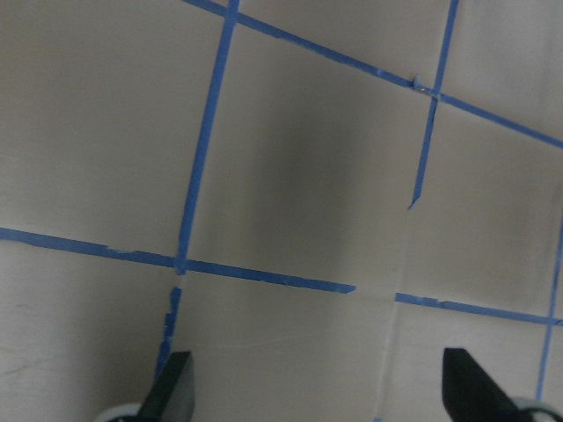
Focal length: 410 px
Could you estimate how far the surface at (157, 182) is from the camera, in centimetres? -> Close to 37 centimetres.
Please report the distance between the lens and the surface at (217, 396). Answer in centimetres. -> Looks like 39 centimetres.
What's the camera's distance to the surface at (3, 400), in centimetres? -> It's 33 centimetres away.
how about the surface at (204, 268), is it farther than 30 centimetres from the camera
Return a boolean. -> true
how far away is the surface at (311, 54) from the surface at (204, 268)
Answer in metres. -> Estimated: 0.24 metres.
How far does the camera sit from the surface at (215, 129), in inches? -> 15 inches, roughly.
